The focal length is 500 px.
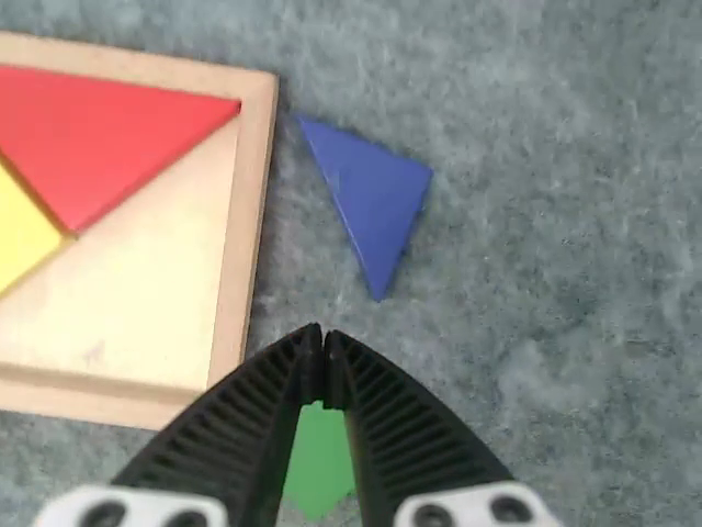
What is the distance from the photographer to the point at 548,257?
6.87 inches

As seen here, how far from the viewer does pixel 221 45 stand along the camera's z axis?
16.6cm

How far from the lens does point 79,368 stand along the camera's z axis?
17.5 cm

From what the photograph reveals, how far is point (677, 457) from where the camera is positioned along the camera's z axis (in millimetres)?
182

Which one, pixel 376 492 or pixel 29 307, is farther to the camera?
pixel 29 307

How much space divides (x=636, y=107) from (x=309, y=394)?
0.473 ft

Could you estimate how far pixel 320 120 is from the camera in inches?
6.60

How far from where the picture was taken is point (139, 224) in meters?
0.169

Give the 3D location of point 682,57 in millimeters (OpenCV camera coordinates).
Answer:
(113, -67, 166)

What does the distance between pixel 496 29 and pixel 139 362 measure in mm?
165

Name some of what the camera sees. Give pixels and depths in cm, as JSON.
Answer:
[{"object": "navy triangle", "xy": [373, 210], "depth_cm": 16.3}, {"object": "yellow triangle", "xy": [22, 231], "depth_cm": 16.3}, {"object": "red triangle", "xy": [100, 132], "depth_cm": 16.0}]

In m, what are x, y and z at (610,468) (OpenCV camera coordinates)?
(0.096, 0.077, 0.182)

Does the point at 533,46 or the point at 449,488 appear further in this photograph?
the point at 533,46

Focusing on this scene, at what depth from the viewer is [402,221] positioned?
0.164 metres

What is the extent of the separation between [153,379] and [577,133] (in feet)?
0.552

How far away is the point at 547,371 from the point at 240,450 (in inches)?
5.07

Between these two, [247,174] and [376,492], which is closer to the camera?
[376,492]

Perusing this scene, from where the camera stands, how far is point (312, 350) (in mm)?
114
